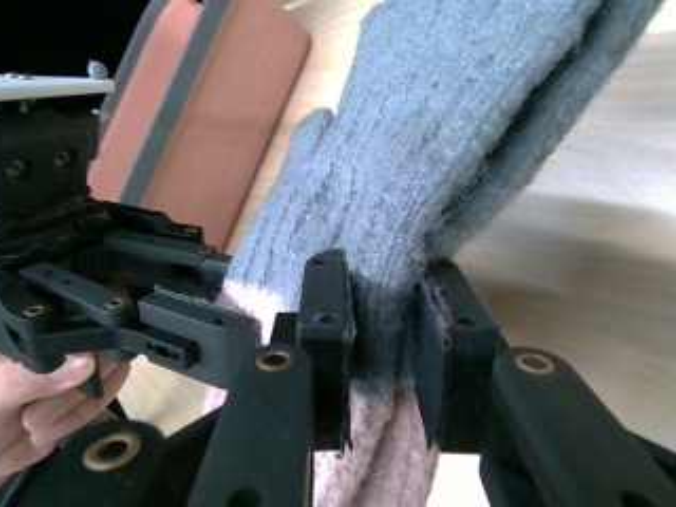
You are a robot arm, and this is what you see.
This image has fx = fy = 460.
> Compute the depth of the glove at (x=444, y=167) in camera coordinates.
0.089 metres
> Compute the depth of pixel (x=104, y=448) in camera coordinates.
0.054 metres
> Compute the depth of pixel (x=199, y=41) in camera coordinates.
0.305 metres
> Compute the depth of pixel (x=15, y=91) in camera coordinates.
0.154 metres
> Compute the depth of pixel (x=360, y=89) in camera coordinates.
0.125 metres
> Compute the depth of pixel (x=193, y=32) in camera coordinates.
0.303 metres
